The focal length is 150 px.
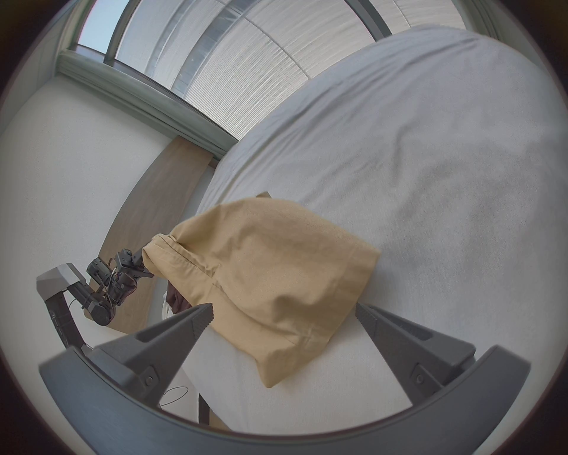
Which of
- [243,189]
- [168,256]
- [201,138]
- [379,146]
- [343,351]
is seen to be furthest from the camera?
[201,138]

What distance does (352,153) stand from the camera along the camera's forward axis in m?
0.225

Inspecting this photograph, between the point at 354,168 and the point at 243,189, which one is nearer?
the point at 354,168

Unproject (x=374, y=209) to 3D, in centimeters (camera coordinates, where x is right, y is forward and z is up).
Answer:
(10.8, 16.4, 2.1)

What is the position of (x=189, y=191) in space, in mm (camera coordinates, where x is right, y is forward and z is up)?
(-716, 1049, 279)

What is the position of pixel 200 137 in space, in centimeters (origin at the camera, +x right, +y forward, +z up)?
(-70.5, 109.7, 76.7)

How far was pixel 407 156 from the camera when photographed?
0.152 m

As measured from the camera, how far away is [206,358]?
26.5 cm

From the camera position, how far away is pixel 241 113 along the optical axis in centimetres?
105.2

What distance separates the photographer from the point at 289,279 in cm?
14.7

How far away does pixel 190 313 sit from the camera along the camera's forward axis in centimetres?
6.8

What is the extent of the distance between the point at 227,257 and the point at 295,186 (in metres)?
0.183

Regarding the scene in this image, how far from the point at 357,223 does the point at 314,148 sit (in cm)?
21.7

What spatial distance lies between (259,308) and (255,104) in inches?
53.60

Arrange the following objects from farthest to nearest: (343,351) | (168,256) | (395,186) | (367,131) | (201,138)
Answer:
(201,138) > (168,256) > (367,131) > (395,186) > (343,351)

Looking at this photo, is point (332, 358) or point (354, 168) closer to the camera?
point (332, 358)

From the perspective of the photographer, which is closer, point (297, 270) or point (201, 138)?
point (297, 270)

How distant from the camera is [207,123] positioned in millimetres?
1027

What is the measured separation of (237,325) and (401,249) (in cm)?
20.6

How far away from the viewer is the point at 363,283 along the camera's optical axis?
11.1cm

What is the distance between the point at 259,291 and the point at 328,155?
0.256 meters

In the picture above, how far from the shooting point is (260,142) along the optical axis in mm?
633

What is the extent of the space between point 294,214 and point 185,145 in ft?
4.830
